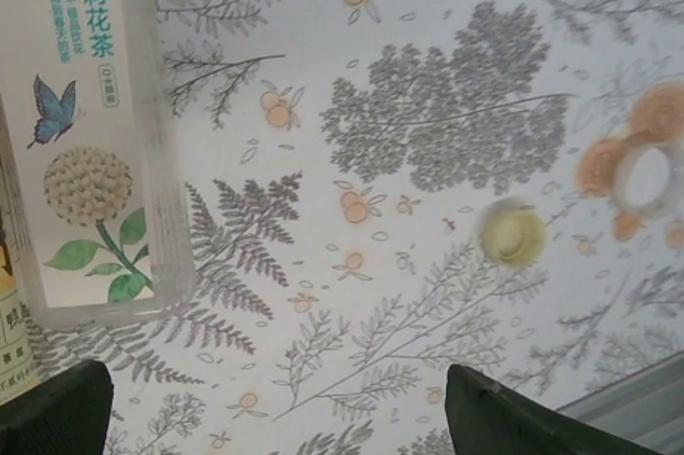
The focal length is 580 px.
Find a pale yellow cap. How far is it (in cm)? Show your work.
Location: (513, 231)
Edge pixels: (504, 263), (523, 207)
Span in the image = √((523 − 504)² + (263 − 207)²) = 59 px
Real span ≈ 3.0 cm
Depth = focal length × real span ÷ span in the image = 580 × 3.0 ÷ 59 = 29.5 cm
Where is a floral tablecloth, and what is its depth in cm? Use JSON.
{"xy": [395, 34], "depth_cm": 26.1}
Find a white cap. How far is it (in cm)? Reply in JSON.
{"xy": [646, 173], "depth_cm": 30.6}
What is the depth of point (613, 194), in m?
0.314
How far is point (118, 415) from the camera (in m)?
0.284
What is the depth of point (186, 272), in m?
0.270
